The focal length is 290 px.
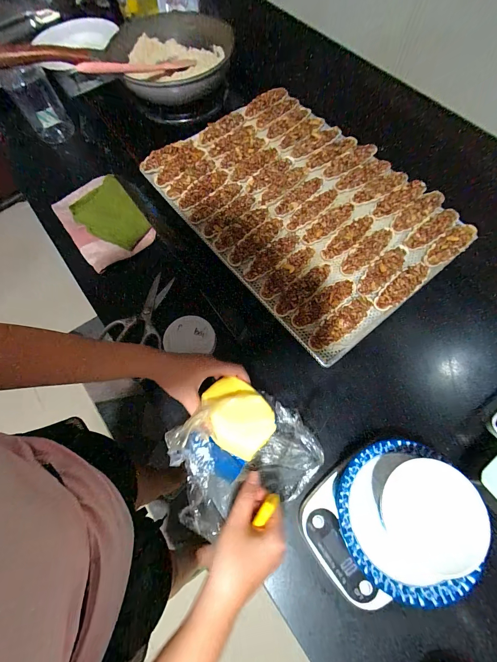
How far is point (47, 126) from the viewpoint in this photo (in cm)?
78.4

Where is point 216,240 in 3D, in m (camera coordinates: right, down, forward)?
(-0.048, -0.136, 0.436)

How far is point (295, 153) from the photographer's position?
1.631 ft

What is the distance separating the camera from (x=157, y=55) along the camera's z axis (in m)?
0.68

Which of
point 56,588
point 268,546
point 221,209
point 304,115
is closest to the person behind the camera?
point 56,588

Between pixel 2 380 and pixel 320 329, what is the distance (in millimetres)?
394

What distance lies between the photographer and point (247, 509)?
0.33 meters

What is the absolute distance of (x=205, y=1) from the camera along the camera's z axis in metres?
0.82

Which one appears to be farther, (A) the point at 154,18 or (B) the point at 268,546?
(A) the point at 154,18

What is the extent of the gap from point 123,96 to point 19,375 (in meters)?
0.63

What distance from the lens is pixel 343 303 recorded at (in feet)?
1.27

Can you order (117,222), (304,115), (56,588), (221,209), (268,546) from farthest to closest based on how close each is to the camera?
(117,222) > (304,115) > (221,209) > (268,546) > (56,588)

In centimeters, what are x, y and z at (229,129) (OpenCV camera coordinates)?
(-3.4, -36.0, 52.0)

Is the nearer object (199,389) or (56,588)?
(56,588)

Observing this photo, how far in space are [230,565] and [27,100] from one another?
107.9 centimetres

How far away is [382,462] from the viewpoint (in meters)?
0.39

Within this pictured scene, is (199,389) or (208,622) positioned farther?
(199,389)

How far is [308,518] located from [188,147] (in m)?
0.61

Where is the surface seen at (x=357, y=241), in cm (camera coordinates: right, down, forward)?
(15.6, -12.9, 41.7)

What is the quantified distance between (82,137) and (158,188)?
0.54m

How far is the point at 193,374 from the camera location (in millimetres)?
407

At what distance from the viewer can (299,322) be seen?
0.39m

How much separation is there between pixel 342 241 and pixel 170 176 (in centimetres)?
29.7
